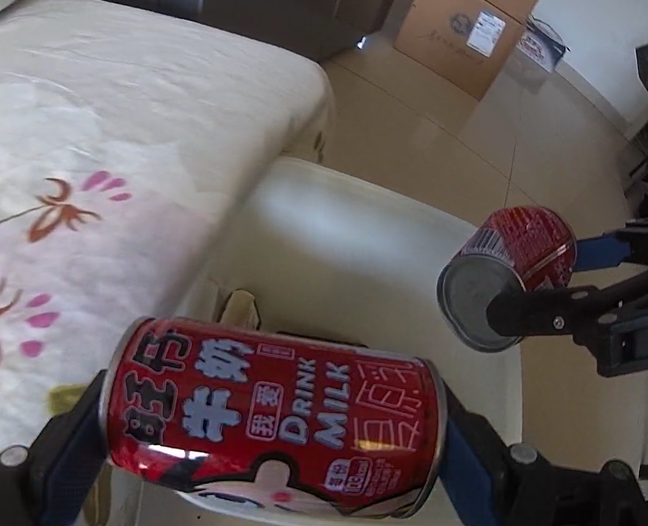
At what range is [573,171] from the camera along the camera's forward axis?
1.112 m

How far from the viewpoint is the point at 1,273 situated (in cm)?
11.2

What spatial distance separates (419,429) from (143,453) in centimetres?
6.9

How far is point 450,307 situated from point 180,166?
0.143m

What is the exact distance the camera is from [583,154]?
4.195 feet

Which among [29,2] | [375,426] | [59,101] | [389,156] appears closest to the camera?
[375,426]

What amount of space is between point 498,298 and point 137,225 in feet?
0.511

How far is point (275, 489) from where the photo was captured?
8.2 cm

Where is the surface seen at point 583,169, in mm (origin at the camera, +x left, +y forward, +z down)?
(-977, 1177, -344)

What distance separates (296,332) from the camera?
444mm

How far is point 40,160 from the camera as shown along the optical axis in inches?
5.75

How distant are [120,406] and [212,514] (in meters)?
0.355

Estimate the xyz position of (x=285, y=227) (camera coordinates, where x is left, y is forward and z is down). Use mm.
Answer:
(31, 309, -28)

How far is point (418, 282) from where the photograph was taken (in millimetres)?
339

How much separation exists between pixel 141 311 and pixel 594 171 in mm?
1627

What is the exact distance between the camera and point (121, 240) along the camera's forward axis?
0.138m

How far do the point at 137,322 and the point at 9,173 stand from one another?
12.1 centimetres

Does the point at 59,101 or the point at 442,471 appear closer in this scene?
the point at 442,471

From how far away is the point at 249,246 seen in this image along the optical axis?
1.077ft

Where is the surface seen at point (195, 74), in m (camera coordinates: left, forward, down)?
(0.077, 0.213, -0.120)

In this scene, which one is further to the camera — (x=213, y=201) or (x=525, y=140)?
(x=525, y=140)

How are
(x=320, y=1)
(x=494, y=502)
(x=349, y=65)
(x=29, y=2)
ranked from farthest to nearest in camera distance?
1. (x=349, y=65)
2. (x=320, y=1)
3. (x=29, y=2)
4. (x=494, y=502)

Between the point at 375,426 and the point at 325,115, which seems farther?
the point at 325,115
